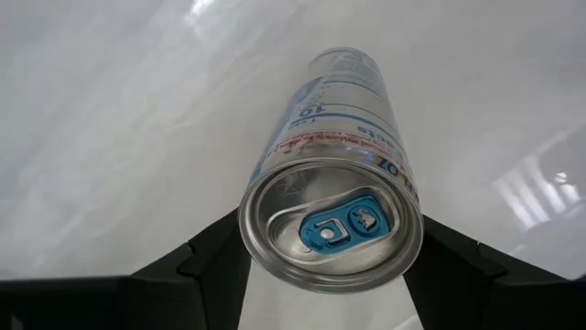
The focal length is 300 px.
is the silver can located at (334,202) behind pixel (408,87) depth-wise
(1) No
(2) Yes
1
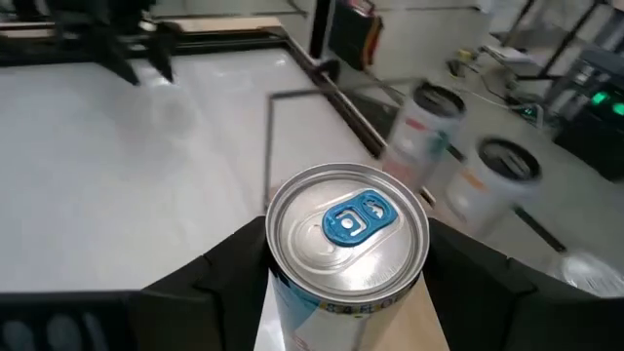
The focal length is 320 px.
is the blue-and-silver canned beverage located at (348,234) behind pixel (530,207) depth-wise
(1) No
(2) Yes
1
